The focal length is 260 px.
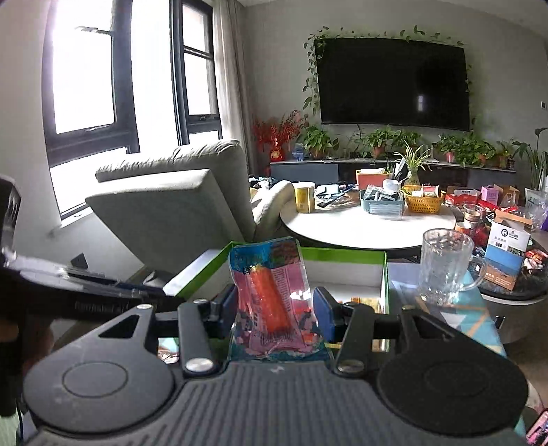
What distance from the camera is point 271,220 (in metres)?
1.02

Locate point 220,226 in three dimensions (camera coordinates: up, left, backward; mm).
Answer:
(-10, 156, -748)

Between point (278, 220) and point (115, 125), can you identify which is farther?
point (115, 125)

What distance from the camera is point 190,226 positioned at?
760 mm

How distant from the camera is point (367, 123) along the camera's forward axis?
7.679ft

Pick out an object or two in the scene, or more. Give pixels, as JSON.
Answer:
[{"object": "glass mug", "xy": [444, 261]}]

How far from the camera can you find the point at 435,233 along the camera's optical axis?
359 millimetres

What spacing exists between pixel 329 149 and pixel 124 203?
209.7 centimetres

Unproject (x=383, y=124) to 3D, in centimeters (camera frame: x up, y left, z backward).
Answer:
(98.8, -108.8, -227.9)

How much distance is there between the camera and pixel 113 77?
117.1cm

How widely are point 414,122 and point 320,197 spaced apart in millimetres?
1789

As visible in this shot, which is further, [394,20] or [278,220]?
[394,20]

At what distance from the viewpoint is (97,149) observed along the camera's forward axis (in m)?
1.16

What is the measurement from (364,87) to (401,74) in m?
0.42

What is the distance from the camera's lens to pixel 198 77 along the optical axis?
6.930 feet

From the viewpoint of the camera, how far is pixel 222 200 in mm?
733

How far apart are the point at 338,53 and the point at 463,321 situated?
103.01 inches

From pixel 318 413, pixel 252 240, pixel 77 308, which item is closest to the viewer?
pixel 318 413
